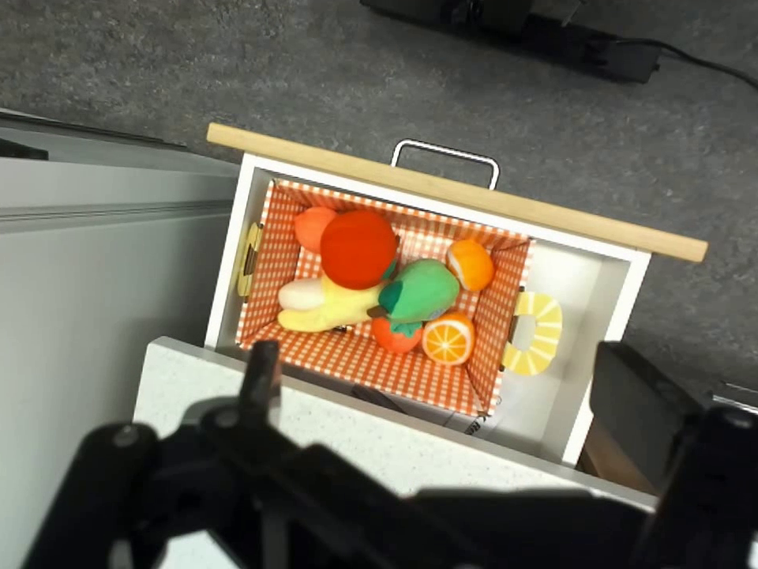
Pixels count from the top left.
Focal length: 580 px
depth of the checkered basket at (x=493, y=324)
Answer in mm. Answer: I'd say 585 mm.
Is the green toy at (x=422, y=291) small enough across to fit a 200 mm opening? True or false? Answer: True
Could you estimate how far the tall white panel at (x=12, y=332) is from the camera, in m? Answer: Roughly 0.485 m from the viewpoint.
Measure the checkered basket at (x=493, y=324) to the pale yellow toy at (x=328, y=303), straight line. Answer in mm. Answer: I get 172 mm.
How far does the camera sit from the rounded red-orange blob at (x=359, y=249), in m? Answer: I'd say 0.570 m.
